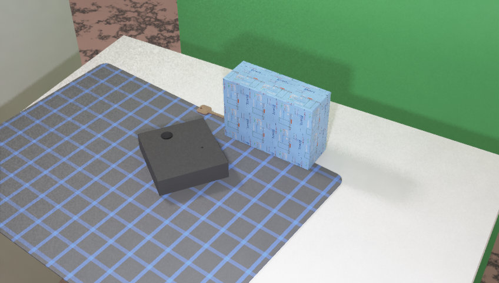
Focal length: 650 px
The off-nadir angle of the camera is 50 degrees.
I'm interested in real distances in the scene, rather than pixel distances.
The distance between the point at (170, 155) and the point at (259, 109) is 16.7 centimeters.
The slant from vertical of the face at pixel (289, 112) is 0 degrees.
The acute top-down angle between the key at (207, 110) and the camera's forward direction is 58 degrees.
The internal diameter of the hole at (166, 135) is 2.1 centimeters.
